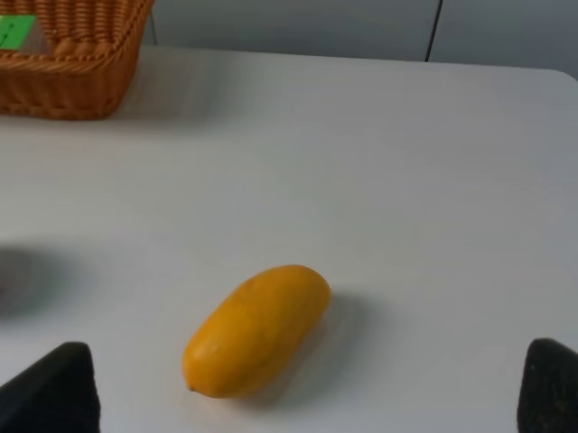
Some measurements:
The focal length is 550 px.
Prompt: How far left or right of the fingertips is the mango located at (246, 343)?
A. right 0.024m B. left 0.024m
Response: B. left 0.024m

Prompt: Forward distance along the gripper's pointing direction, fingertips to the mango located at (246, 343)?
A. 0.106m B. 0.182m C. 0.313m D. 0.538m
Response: B. 0.182m

